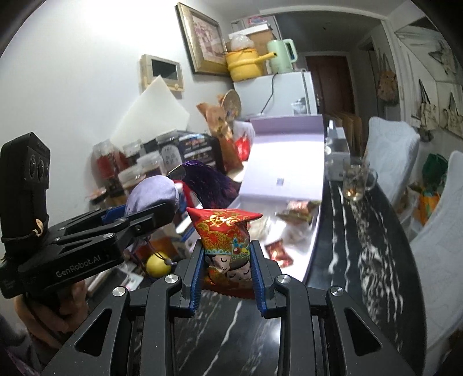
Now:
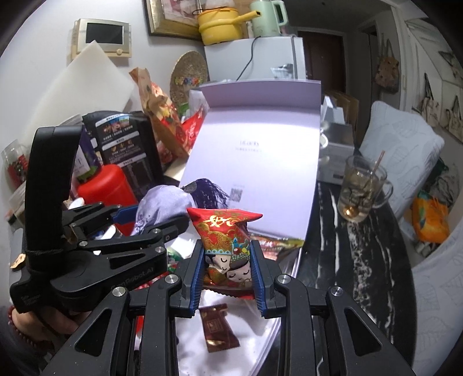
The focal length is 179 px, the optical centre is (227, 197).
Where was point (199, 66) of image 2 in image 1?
[235, 101]
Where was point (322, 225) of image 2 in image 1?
[333, 203]
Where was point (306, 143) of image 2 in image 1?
[316, 151]
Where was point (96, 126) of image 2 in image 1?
[179, 140]
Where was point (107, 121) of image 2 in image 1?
[188, 138]
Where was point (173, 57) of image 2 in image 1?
[212, 92]
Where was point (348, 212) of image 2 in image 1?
[349, 193]
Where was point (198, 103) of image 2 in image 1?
[241, 131]
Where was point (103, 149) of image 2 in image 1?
[185, 157]
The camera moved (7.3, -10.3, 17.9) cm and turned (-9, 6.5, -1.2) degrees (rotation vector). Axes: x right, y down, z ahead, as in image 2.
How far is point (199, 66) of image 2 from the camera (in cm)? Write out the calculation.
Match in image 1: (235, 101)
Lens distortion: too large to triangulate
Depth ≈ 53.1 cm
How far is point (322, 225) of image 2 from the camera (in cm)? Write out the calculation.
Match in image 1: (333, 203)
Lens distortion: too large to triangulate
Depth ≈ 29.8 cm
